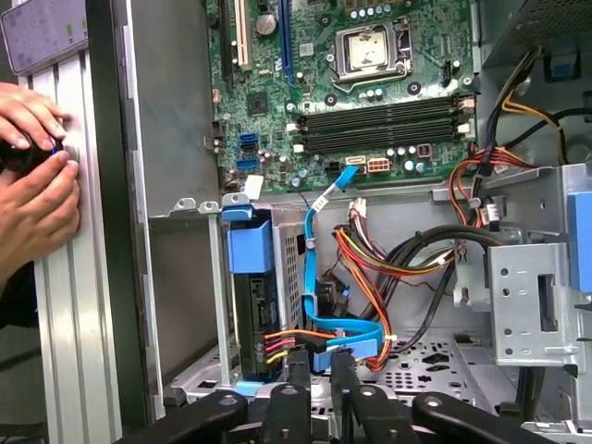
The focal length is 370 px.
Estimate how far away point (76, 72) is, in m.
0.435
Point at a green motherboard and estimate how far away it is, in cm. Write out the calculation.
Pixel: (326, 85)
Endpoints: (213, 96), (474, 96)
Size in the image = 474 - 213 = 261 px
Actual size: about 24.4 cm
Distance from the camera = focal length * actual size / size in the image = 370 * 24.4 / 261 = 34.6 cm
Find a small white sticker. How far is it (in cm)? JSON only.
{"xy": [307, 48], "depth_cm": 35.2}
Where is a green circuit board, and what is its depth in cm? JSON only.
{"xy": [262, 104], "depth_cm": 36.3}
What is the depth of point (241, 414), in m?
0.106
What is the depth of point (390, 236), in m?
0.352
